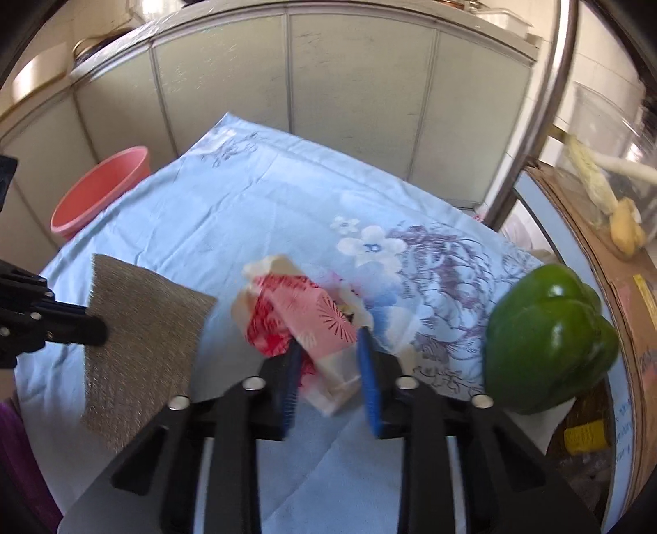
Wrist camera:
<question>How far is the cloth at 267,197 from where the picture was taken? (in mm) Roughly is fine. Tell me briefly.</question>
<answer>I'd estimate 229 mm.</answer>
<question>In terms of distance to the camera, which is greater: the surface at 157,436 or the crumpled wrapper at 304,312? Tell me briefly.</question>
<answer>the crumpled wrapper at 304,312</answer>
<question>Say the depth of the surface at 157,383. (in mm) Roughly is fine. Tell me briefly.</question>
<answer>Depth: 105 mm.</answer>
